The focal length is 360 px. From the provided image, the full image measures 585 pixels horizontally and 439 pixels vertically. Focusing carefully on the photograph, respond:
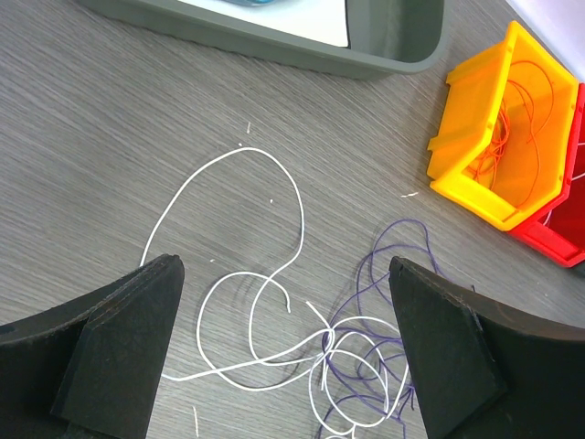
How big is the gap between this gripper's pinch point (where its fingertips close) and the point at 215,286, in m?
0.158

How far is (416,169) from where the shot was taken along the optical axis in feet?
1.283

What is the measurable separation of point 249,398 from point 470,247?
0.295 m

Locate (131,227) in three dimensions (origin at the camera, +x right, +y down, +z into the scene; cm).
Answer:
(-12.2, 0.4, 27.0)

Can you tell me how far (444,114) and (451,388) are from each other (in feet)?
1.242

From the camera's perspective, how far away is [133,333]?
0.103m

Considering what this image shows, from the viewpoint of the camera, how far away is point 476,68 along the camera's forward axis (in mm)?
380

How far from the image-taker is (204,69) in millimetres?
302

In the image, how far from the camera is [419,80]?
403mm

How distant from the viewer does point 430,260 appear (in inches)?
15.34

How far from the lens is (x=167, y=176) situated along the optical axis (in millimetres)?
284

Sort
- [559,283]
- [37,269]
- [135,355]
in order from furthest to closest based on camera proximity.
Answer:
[559,283] → [37,269] → [135,355]

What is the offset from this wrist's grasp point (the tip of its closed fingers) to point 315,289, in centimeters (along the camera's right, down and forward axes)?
(2.4, 4.4, 18.0)

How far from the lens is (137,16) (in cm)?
25.9

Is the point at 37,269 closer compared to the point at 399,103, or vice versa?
the point at 37,269

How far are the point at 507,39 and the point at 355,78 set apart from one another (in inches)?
6.11

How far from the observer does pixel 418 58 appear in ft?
1.131

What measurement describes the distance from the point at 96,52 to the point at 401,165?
0.296 meters

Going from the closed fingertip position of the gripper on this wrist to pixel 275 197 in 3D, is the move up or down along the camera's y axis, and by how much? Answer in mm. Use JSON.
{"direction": "up", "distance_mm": 40}

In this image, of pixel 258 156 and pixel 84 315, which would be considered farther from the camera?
pixel 258 156

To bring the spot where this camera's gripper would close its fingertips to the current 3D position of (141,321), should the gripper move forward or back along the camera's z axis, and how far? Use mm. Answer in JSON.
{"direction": "back", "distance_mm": 42}

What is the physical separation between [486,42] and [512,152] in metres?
0.151

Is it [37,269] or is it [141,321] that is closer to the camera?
[141,321]

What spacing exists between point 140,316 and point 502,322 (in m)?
0.096

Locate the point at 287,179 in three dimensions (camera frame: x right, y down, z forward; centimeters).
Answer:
(-0.5, -3.8, 32.6)

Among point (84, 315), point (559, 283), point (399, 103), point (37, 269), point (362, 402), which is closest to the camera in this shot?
point (84, 315)

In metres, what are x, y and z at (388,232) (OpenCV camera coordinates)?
(0.097, 0.012, 0.369)
